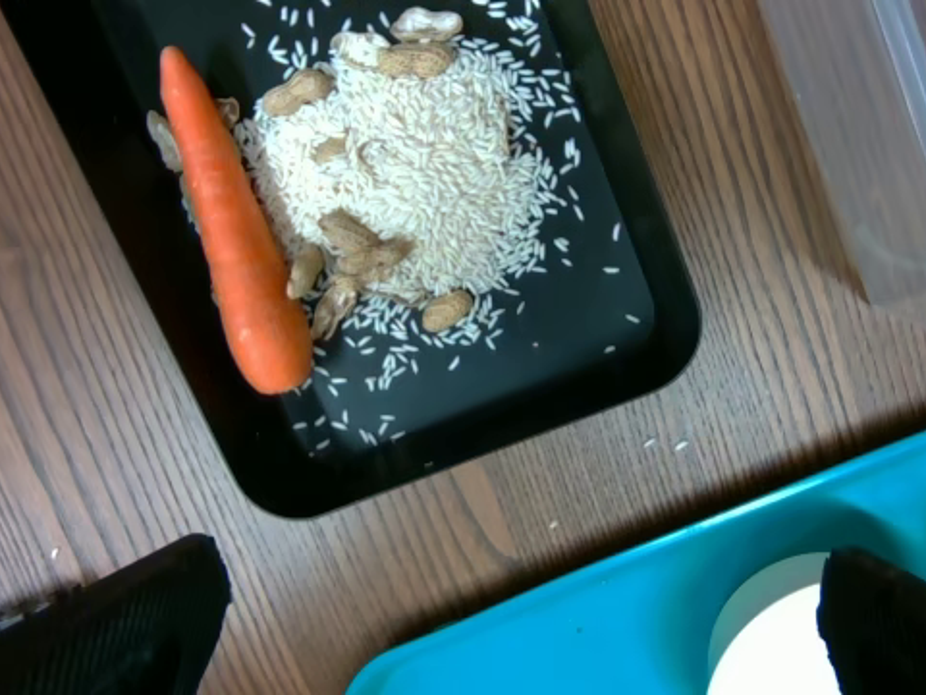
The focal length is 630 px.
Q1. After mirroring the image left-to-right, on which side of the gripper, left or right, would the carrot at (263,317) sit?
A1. right

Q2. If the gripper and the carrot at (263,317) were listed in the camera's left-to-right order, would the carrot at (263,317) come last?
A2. no

